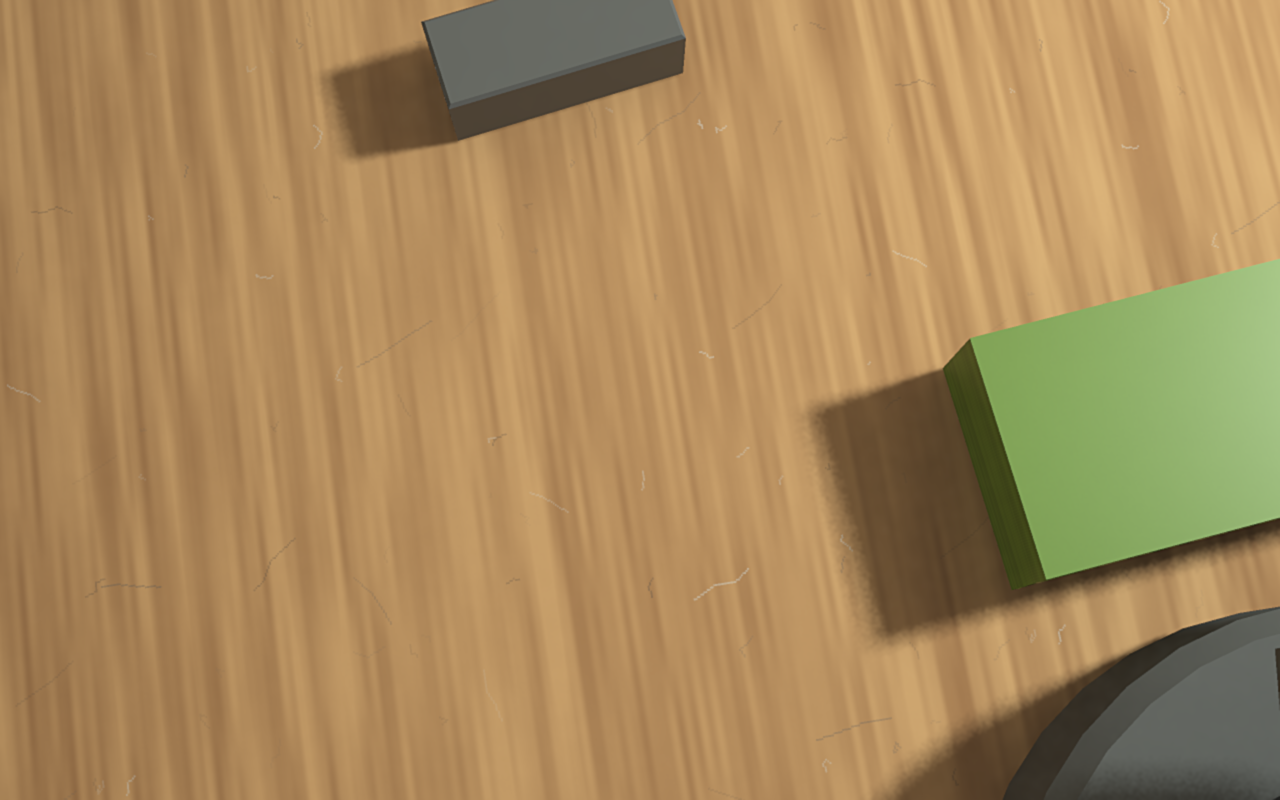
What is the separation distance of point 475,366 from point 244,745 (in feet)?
0.291

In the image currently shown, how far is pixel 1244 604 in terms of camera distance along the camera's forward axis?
29.9cm

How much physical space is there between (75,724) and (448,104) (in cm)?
14.5

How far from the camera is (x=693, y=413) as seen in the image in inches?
12.08

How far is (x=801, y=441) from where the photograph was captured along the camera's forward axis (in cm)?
30.6

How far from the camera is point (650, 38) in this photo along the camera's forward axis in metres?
0.304

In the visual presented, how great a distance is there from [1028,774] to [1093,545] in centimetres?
4.5

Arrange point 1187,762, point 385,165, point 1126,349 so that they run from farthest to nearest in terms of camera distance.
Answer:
1. point 385,165
2. point 1126,349
3. point 1187,762

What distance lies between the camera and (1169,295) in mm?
286

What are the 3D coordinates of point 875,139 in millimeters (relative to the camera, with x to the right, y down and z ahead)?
(51, -56, 319)

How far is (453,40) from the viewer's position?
0.303 m

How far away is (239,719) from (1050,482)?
165 mm

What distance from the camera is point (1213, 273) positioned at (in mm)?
314

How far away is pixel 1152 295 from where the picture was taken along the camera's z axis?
11.25 inches

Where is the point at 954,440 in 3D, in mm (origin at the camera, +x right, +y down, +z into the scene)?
(65, 8, 306)

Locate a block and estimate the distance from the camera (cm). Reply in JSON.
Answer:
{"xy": [548, 56], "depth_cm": 30.3}

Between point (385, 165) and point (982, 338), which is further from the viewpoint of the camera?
point (385, 165)

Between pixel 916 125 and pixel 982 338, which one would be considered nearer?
pixel 982 338
